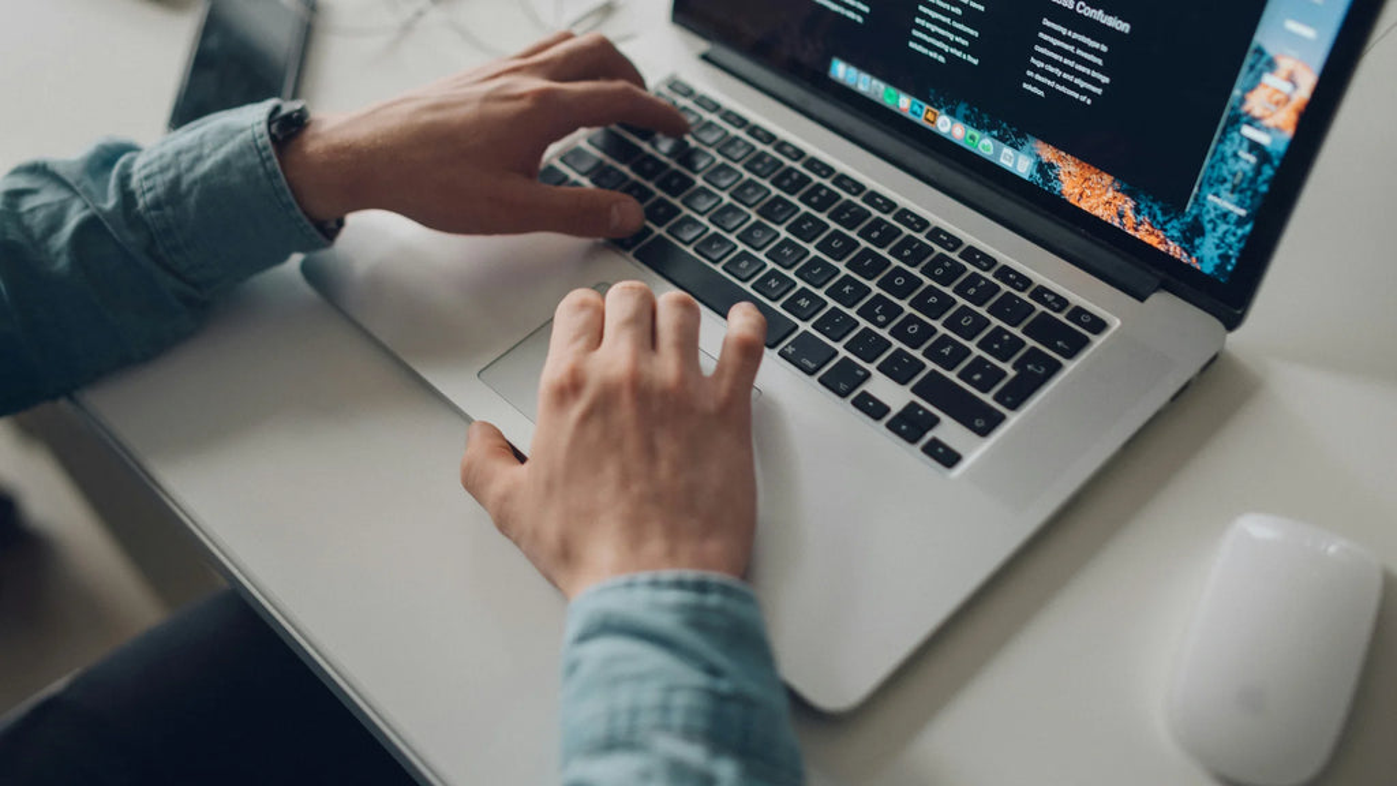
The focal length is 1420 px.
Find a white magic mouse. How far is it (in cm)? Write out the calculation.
Position in the image: (1274, 651)
Opposite edges: (1235, 779), (1314, 527)
Apparent size = sqrt((1314 - 1235)^2 + (779 - 527)^2) = 264 px
Real size: about 9.5 cm
Distance = focal length * real size / apparent size = 1420 * 9.5 / 264 = 51.1 cm
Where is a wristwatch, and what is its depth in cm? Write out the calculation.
Position in the image: (287, 130)
Opposite edges: (280, 103), (333, 239)
Apparent size = sqrt((333 - 280)^2 + (239 - 103)^2) = 146 px
Real size: about 6.9 cm
Distance = focal length * real size / apparent size = 1420 * 6.9 / 146 = 67.1 cm
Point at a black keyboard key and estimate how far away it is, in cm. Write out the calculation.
Position in the image: (708, 284)
Opposite edges: (640, 246), (790, 333)
Apparent size = sqrt((790 - 640)^2 + (333 - 246)^2) = 173 px
Real size: about 7.9 cm
Distance = focal length * real size / apparent size = 1420 * 7.9 / 173 = 64.8 cm
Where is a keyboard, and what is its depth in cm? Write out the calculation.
Position in the image: (841, 276)
Opposite edges: (590, 137), (1042, 389)
Apparent size = sqrt((1042 - 590)^2 + (389 - 137)^2) = 518 px
Real size: about 23.3 cm
Distance = focal length * real size / apparent size = 1420 * 23.3 / 518 = 63.9 cm
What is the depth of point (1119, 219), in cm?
62.2
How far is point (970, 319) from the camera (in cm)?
61.6
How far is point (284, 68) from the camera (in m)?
0.771
